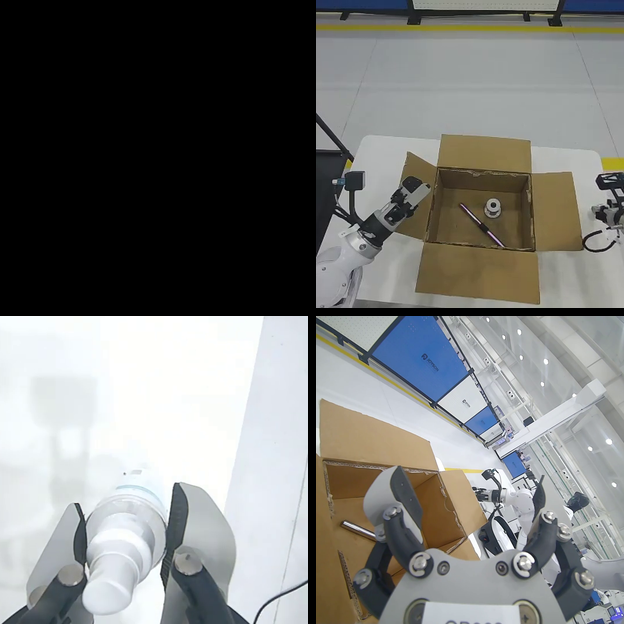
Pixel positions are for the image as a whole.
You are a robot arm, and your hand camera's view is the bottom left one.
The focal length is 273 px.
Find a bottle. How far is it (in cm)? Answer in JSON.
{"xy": [114, 563], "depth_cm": 8.6}
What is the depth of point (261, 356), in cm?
78.4
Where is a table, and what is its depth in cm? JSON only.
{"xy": [66, 337], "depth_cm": 22.6}
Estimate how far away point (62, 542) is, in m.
0.102
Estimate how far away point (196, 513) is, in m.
0.102
